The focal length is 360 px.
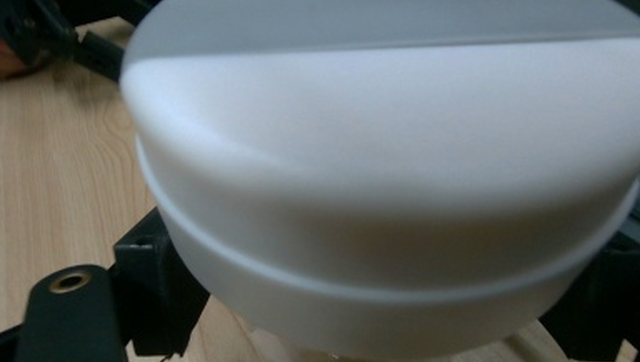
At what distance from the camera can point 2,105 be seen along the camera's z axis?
25.6 centimetres

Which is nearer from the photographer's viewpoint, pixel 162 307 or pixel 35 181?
pixel 162 307

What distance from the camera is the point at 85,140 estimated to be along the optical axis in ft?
0.737

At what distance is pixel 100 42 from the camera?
0.241 m

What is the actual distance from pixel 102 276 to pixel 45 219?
0.153 m

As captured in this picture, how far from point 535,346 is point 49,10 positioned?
312 mm

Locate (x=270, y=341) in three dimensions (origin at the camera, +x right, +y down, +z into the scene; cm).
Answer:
(-1.8, 6.0, 13.5)

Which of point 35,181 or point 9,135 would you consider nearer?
point 35,181

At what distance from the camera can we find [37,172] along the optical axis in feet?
0.675

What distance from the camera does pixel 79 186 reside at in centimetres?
19.7

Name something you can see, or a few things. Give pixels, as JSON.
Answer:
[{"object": "lid", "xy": [394, 149]}]

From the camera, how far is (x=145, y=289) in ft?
0.225

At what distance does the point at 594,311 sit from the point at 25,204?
0.239 meters

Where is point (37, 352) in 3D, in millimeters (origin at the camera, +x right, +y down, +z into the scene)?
(-39, 24, 50)

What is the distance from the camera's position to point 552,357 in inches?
4.97

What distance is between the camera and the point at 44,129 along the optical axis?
0.771 feet

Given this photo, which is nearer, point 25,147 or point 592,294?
point 592,294

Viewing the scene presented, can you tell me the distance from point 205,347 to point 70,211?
0.109 m
